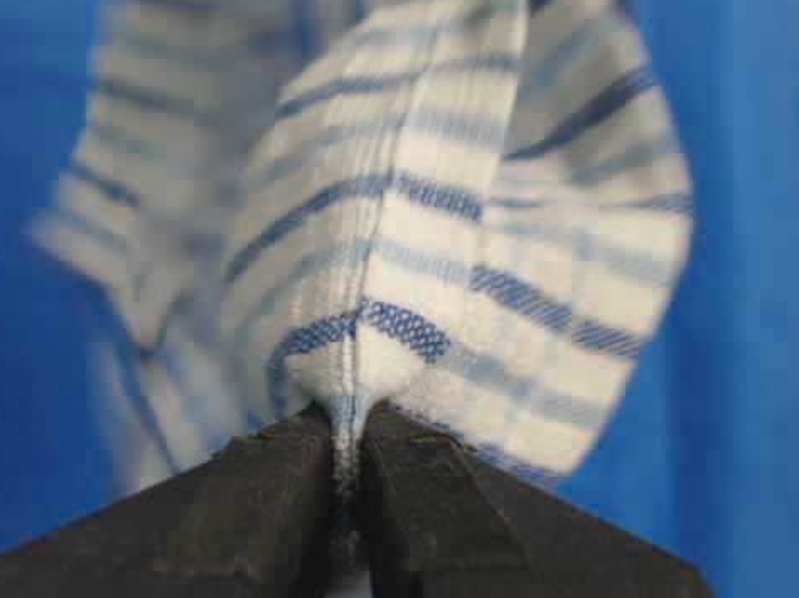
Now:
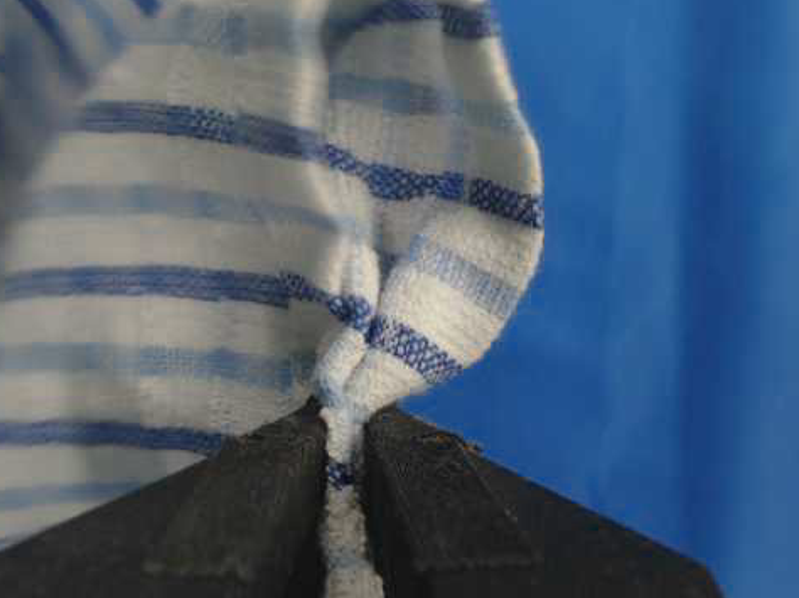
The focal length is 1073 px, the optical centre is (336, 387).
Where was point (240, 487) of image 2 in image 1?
on the gripper
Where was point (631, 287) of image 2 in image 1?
[636, 437]
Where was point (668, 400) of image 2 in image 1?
[671, 526]
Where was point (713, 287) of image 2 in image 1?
[702, 434]
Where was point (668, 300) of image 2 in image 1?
[666, 447]
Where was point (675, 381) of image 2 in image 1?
[676, 511]
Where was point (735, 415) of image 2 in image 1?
[727, 536]
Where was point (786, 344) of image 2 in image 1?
[764, 477]
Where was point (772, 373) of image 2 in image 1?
[755, 501]
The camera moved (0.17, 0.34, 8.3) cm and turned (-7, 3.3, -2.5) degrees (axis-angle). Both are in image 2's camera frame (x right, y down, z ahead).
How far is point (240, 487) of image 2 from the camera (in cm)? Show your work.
In image 1: it moves with the camera, so can't triangulate
Depth by eye ≈ 11.6 cm
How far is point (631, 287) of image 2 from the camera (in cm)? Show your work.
In image 1: (636, 437)
Lens distortion: small
Without the rotation = (636, 437) rotated by (7, -3.3, 2.5) degrees = (571, 317)
Disparity in x = 571 - 631 = -60 px
Pixels from centre = 571 - 336 = 235 px
Depth = (focal length × move right - pixels from centre × move ahead) / disparity = (1073 × 0.17 - 235 × 8.3) / (-60) = (182.41 - 1950.5) / (-60) = -1768.09 / (-60) = 29.5 cm
